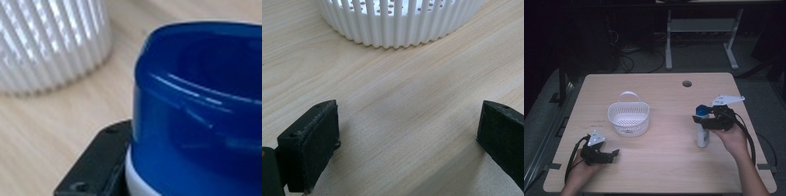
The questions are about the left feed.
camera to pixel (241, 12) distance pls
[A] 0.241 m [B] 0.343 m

B

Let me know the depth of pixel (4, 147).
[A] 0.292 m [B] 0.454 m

A

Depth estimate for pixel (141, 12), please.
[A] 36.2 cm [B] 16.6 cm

A

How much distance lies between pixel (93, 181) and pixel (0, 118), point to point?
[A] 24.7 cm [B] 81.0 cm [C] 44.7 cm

A

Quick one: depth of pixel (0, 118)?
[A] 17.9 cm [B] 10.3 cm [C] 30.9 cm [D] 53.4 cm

C

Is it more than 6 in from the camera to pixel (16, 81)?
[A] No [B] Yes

B

